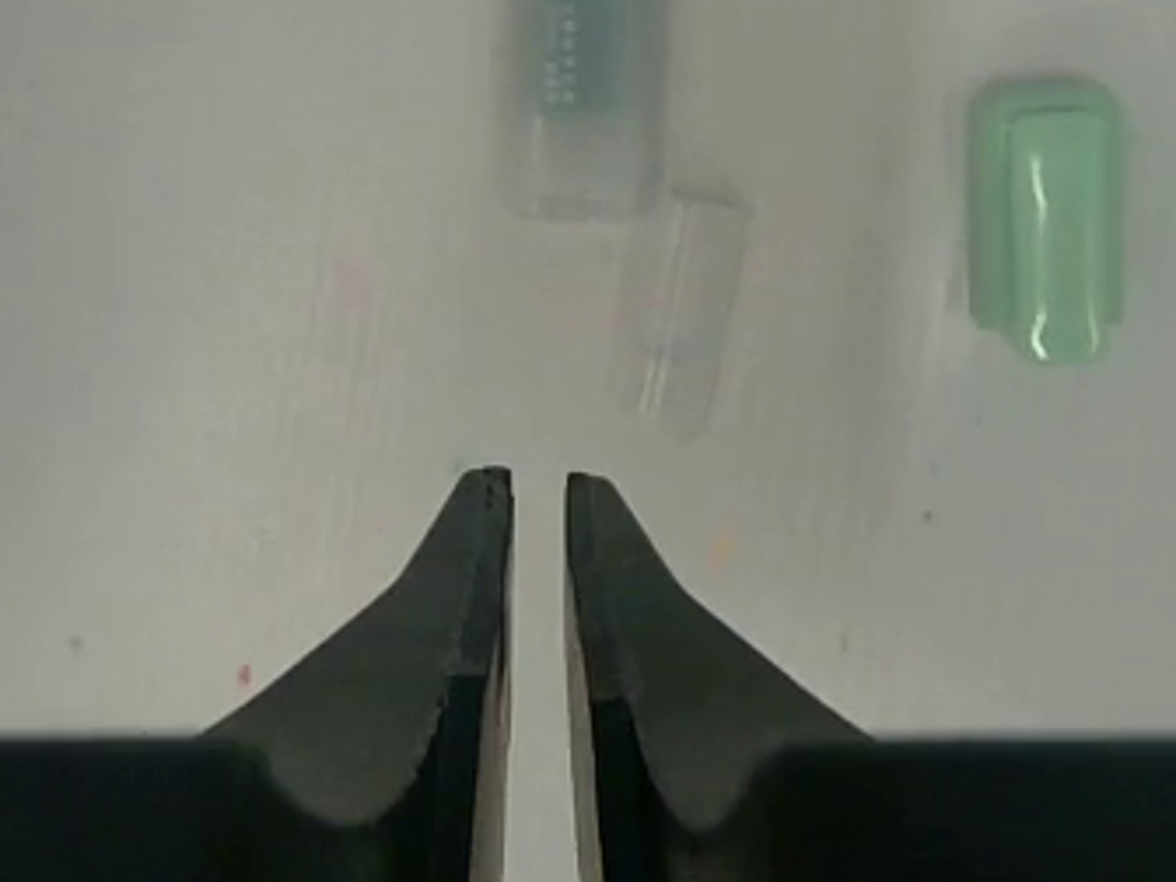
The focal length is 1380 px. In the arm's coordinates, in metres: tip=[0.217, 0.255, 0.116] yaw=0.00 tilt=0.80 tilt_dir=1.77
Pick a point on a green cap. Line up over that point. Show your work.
Green cap: at (1041, 138)
Going straight down, the gripper lands at: (661, 385)
Error right in the picture: about 0.063 m
Error up in the picture: about 0.043 m
Picture right, in the arm's axes = (cos(yaw), sin(yaw)) = (cos(0.00), sin(0.00)) = (1.000, 0.000)
Picture up, in the arm's axes = (-sin(yaw), cos(yaw)) = (0.000, 1.000)
Move = error right * picture right + error up * picture up = 0.063 * (1.000, 0.000) + 0.043 * (0.000, 1.000) = (0.063, 0.043) m
Target = tip + move = (0.217, 0.255) + (0.063, 0.043) = (0.280, 0.298) m
Distance to move = sqrt(0.063^2 + 0.043^2) = 0.076 m
Already lined up (within 0.02 m)? 0.076 >= 0.02, so no
